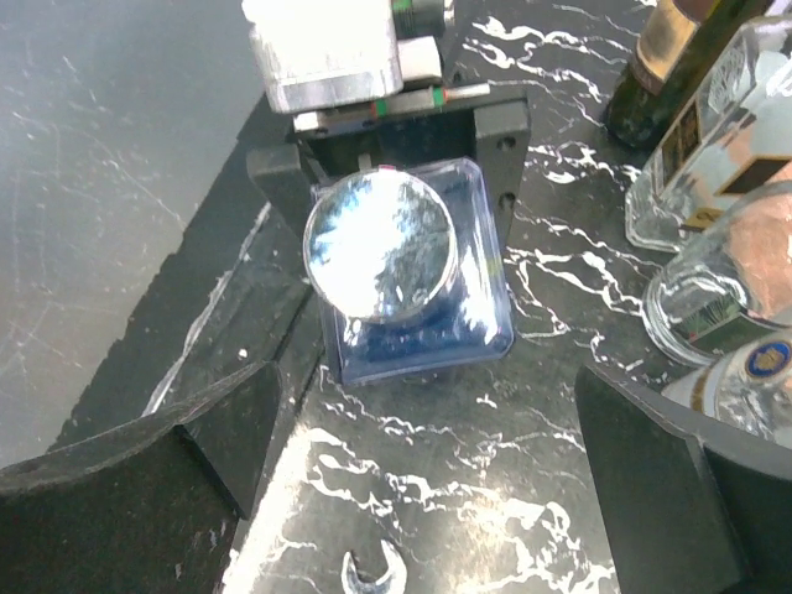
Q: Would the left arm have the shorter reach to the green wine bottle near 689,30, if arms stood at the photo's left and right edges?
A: No.
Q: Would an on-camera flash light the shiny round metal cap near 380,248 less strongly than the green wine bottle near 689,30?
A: No.
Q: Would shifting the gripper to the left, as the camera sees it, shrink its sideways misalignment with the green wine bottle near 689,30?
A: No.
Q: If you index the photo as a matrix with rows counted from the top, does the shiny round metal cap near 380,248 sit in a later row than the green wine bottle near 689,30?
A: Yes.
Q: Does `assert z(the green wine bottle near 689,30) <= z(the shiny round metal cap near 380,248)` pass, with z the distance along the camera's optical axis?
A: No.
